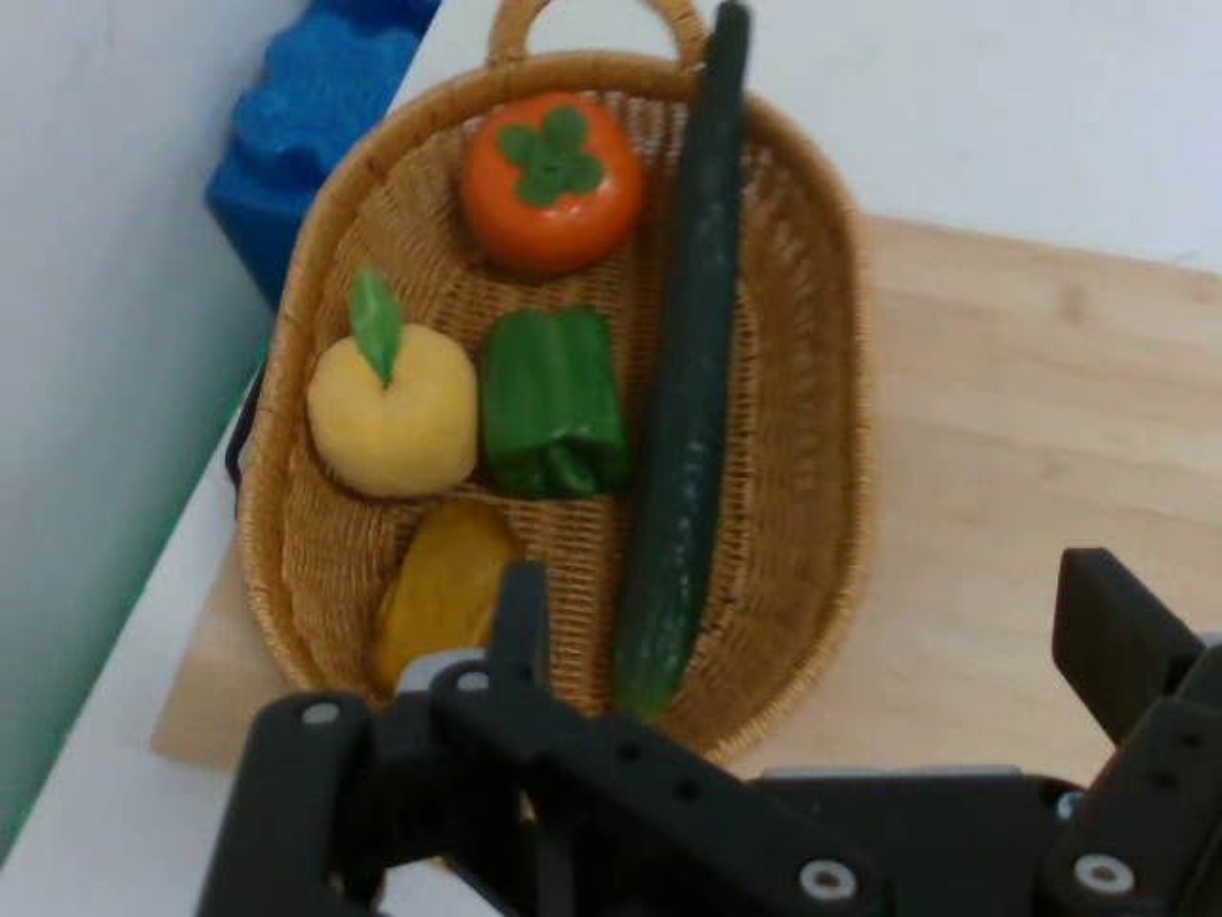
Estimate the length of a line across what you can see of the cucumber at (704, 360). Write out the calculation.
Actual size ≈ 3.4 cm
Edges: (657, 354), (730, 364)
Apparent size = √((730 - 657)² + (364 - 354)²) = 74 px
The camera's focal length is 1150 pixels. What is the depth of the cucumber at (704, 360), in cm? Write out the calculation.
Distance from the camera = focal length × actual size / apparent size = 1150 × 3.4 / 74 = 52.8 cm
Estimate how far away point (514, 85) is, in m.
0.577
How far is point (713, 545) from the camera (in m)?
0.504
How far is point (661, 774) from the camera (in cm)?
11.0
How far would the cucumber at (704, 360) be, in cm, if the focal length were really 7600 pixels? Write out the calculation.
Distance from the camera = focal length × actual size / apparent size = 7600 × 3.4 / 74 = 349.2 cm
